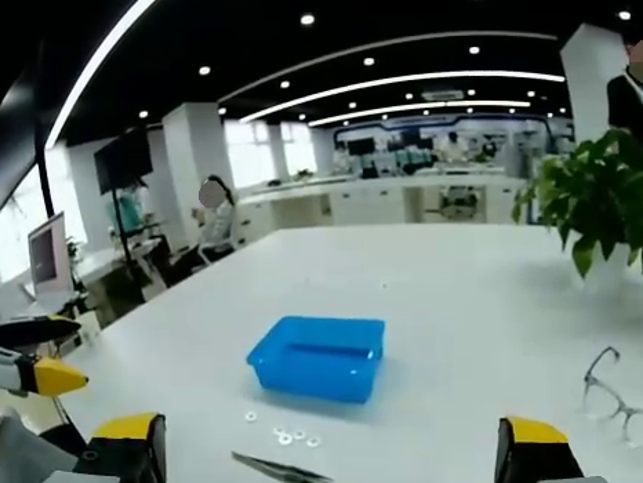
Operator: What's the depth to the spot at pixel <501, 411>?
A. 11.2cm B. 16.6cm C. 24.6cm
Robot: C
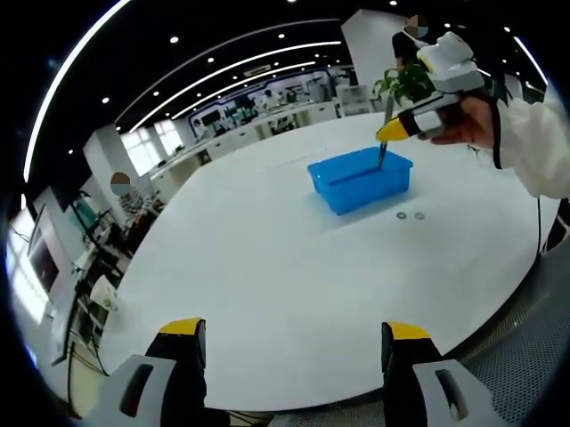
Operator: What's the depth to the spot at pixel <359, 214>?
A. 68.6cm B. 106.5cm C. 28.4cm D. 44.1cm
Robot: C
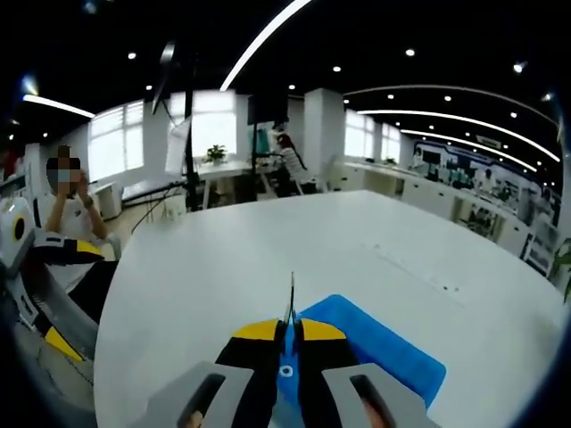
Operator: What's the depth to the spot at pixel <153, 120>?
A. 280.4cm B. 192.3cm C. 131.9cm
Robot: A
